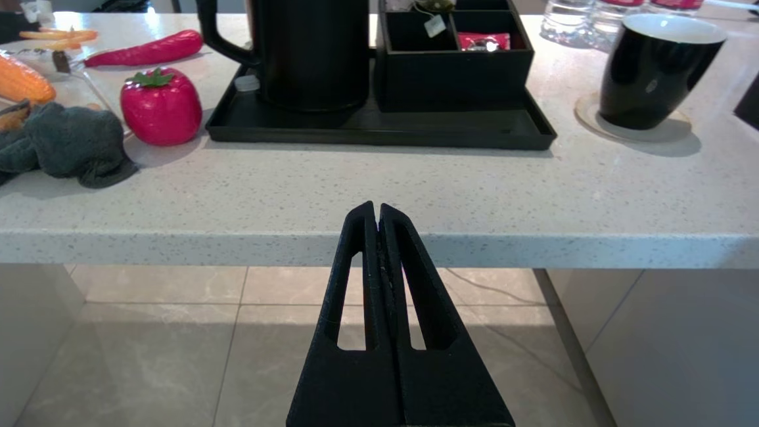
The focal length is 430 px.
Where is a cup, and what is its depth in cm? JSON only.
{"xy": [668, 44], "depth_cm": 40.0}
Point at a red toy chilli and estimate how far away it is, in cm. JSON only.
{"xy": [160, 98], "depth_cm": 39.2}
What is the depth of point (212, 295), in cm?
138.1
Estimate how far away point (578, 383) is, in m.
1.111
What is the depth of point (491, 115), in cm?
48.9
